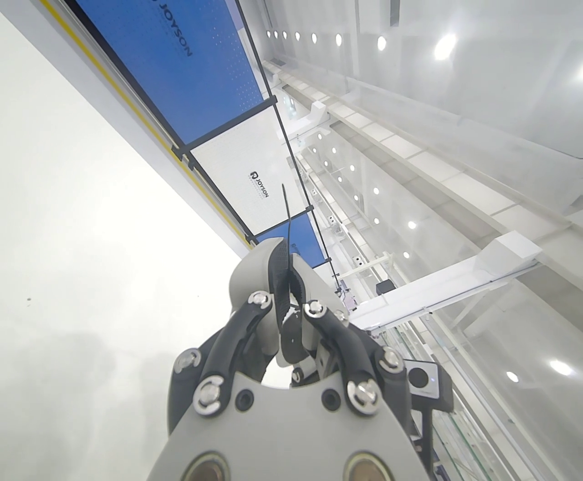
proximity winner the point at (x=313, y=47) vs the point at (x=126, y=105): the point at (x=126, y=105)
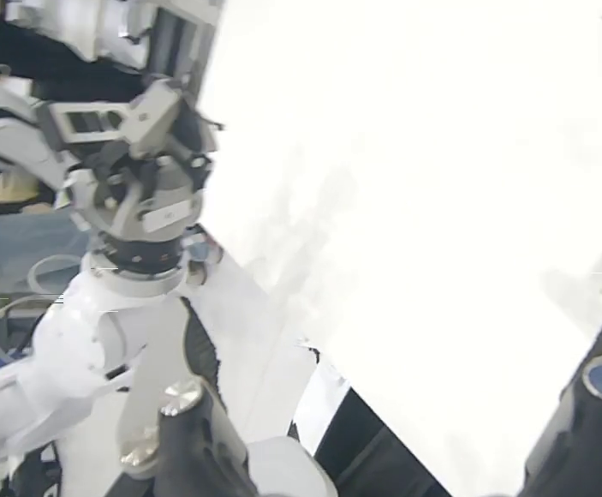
proximity winner the point at (x=265, y=55) vs the point at (x=541, y=72): the point at (x=541, y=72)
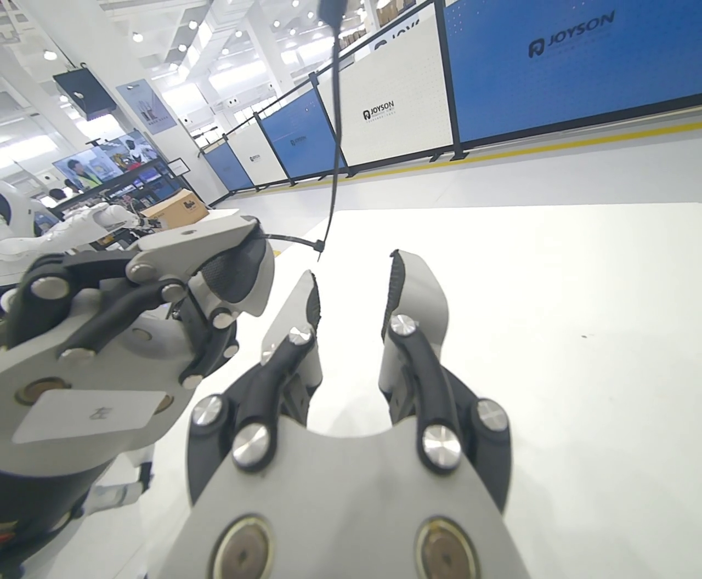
proximity winner the point at (x=321, y=38) vs the point at (x=569, y=316): the point at (x=569, y=316)
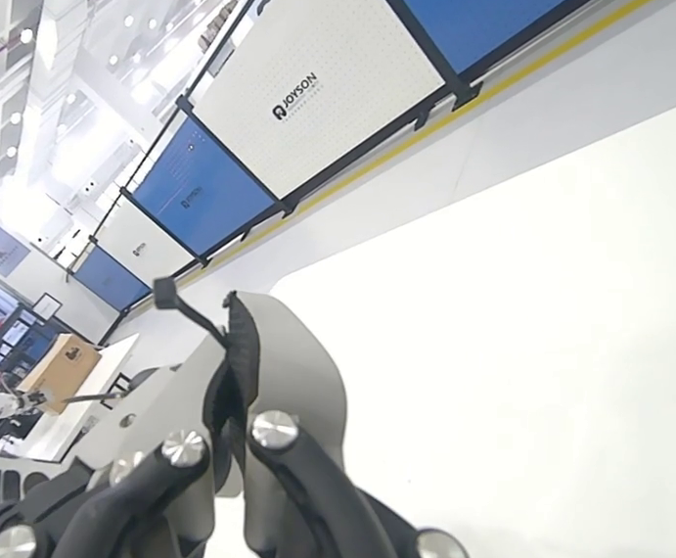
proximity winner the point at (x=630, y=231) vs the point at (x=90, y=255): the point at (x=630, y=231)
